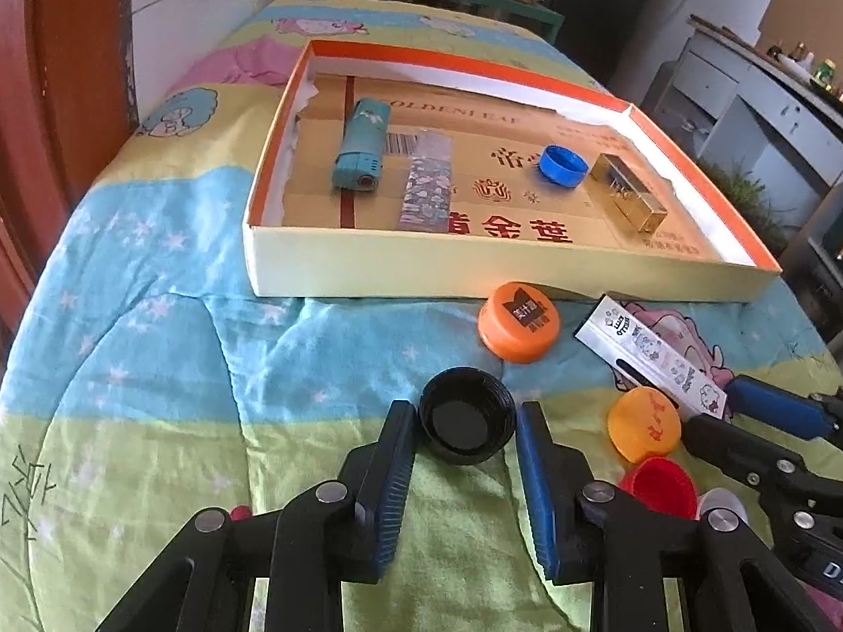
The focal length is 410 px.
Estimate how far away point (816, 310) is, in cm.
96.5
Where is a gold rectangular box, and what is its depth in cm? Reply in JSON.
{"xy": [612, 174], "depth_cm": 25.6}
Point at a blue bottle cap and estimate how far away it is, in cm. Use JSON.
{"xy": [560, 165], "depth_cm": 23.6}
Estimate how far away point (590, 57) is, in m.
2.03
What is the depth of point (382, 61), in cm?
27.8
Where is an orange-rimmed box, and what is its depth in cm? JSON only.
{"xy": [314, 241], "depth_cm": 12.4}
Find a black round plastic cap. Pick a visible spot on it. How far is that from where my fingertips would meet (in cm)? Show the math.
Where the fingertips would meet: pixel (468, 413), depth: about 13.1 cm
Black round plastic cap: pixel (467, 410), depth: about 12.7 cm
Ahead = object depth - fingertip depth = 12.7 - 13.1 = -0.4 cm
Right of the fingertips: about 0.0 cm
Down from the fingertips: about -0.2 cm
Straight-line distance = sqrt(ahead^2 + right^2 + down^2) = sqrt((-0.4)^2 + 0.0^2 + (-0.2)^2) = 0.4 cm
